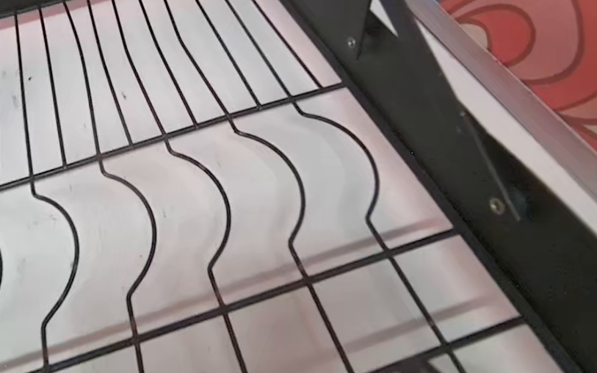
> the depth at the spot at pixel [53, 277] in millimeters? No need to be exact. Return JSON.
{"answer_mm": 185}
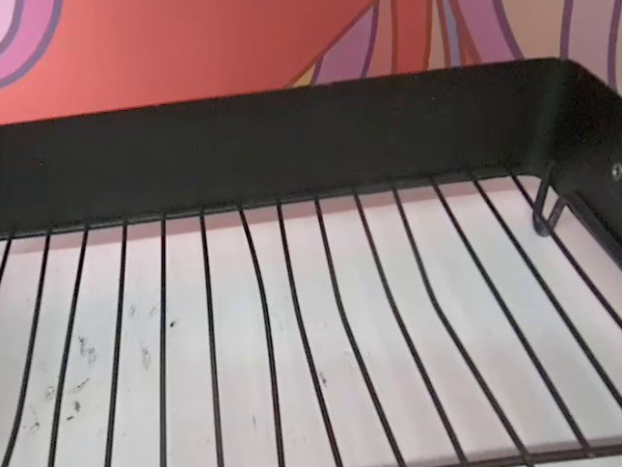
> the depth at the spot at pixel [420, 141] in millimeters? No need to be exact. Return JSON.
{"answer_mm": 293}
